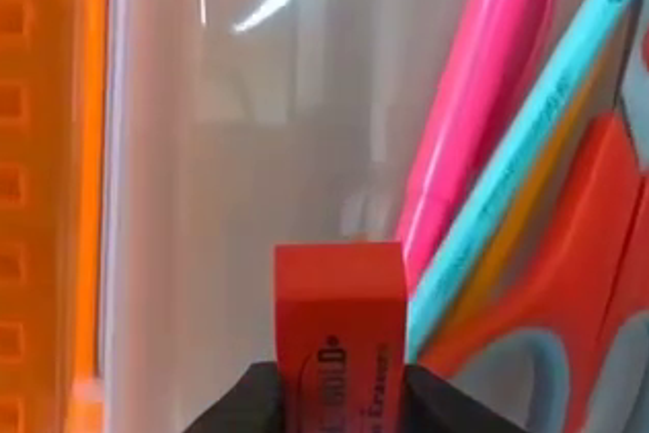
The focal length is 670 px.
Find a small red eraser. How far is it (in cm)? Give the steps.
Location: (341, 321)
Edges: (284, 387), (401, 387)
Apparent span = 401 - 284 = 117 px
Physical span ≈ 1.7 cm
Depth = focal length · physical span / apparent span = 670 · 1.7 / 117 = 9.7 cm
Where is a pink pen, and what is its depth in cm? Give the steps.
Location: (481, 95)
Edges: (438, 86), (514, 112)
Apparent span = √((514 - 438)² + (112 - 86)²) = 80 px
Physical span ≈ 1.6 cm
Depth = focal length · physical span / apparent span = 670 · 1.6 / 80 = 13.4 cm
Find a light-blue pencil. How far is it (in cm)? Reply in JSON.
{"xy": [553, 95], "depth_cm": 12.7}
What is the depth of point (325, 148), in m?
0.146
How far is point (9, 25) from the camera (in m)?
0.140
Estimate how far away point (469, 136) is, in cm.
13.1
